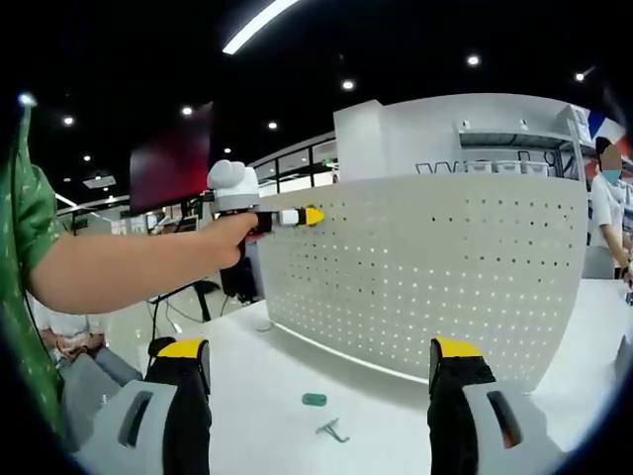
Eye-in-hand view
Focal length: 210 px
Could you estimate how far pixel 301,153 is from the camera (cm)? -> I'd say 415.9 cm.
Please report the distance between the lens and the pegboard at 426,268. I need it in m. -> Its depth is about 0.282 m.
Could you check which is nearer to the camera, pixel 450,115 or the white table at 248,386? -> The white table at 248,386, I think.
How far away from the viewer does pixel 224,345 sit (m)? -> I'd say 0.473 m.
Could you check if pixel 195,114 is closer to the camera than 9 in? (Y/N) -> N.
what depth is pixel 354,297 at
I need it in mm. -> 379 mm from the camera.
